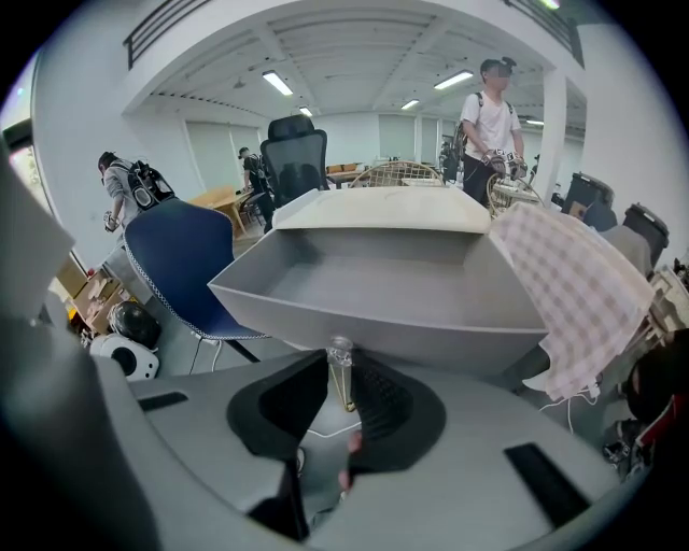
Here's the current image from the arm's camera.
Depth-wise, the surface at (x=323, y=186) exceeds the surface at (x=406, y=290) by 103.5 cm.
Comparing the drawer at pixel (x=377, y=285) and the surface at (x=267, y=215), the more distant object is the surface at (x=267, y=215).
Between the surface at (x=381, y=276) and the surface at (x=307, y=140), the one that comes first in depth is the surface at (x=381, y=276).
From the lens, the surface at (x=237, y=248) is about 226.8 cm away.
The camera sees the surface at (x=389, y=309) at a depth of 14.5 cm.
